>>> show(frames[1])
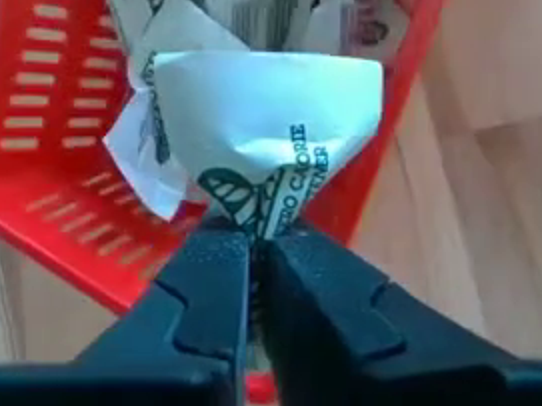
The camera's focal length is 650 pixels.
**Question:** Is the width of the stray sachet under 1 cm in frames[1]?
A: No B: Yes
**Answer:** A

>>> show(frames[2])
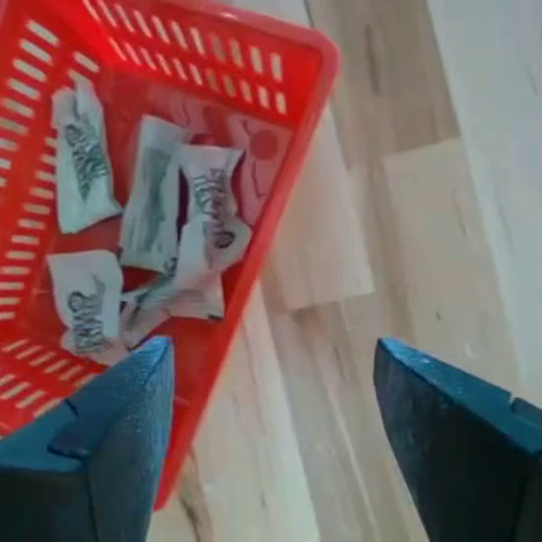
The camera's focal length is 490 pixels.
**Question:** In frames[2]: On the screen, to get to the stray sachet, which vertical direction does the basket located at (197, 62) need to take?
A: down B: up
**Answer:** A

